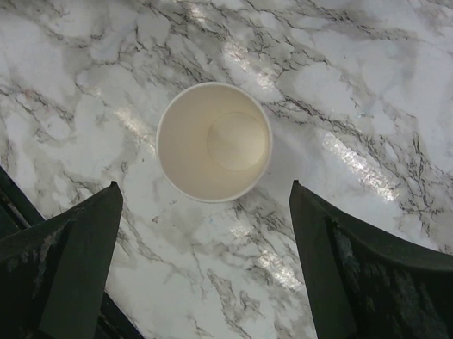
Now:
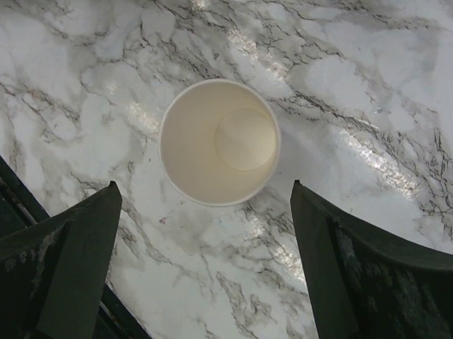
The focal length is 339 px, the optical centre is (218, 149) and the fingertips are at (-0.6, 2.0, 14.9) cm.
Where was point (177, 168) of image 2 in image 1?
[173, 167]
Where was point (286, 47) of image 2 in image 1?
[276, 54]
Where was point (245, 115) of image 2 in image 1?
[237, 118]
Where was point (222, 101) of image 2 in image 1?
[216, 103]
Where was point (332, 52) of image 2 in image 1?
[320, 60]
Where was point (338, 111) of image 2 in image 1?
[325, 115]
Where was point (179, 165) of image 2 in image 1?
[175, 164]
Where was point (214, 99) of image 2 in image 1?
[209, 101]
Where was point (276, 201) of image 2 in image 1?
[265, 201]
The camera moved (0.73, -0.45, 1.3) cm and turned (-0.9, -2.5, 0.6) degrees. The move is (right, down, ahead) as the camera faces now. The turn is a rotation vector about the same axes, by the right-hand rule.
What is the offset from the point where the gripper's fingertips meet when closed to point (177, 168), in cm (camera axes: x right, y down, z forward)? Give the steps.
In image 1: (173, 167)
Lens distortion: small
Corrected for the turn = (173, 167) rotated by (0.9, 2.5, -0.6) degrees = (188, 162)
Shift in x = 188 − 177 = 11 px
Pixels from centre = 188 − 218 = -30 px
Depth = (focal length × move right − pixels from centre × move ahead) ÷ shift = (339 × 0.73 − (-30) × 1.3) ÷ 11 = (247.47 − (-39)) ÷ 11 = 286.47 ÷ 11 = 26.0 cm
Right of the camera = (x − centre x) × depth ÷ focal length = (177 − 218) × 26.0 ÷ 339 = -3.1 cm
Down from the camera = (y − centre y) × depth ÷ focal length = (168 − 149) × 26.0 ÷ 339 = 1.5 cm
From the fingertips = (right, down, depth) − fingertips = (-3.1, 1.5, 26.0) − (-0.6, 2.0, 14.9) = (-2.5, -0.5, 11.1) cm
If I closed now, would that point be between the fingertips? no
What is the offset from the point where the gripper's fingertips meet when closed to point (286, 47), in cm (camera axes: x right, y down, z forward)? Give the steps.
In image 1: (276, 54)
Lens distortion: small
Corrected for the turn = (276, 54) rotated by (0.9, 2.5, -0.6) degrees = (291, 47)
Shift in x = 291 − 286 = 5 px, too small to triangulate
Estimated depth ≈ 32.6 cm
Right of the camera = (x − centre x) × depth ÷ focal length = (286 − 218) × 32.6 ÷ 339 = 6.5 cm
Down from the camera = (y − centre y) × depth ÷ focal length = (47 − 149) × 32.6 ÷ 339 = -9.8 cm
From the fingertips = (right, down, depth) − fingertips = (6.5, -9.8, 32.6) − (-0.6, 2.0, 14.9) = (7.1, -11.8, 17.7) cm
If I closed now, would that point be between the fingertips? no
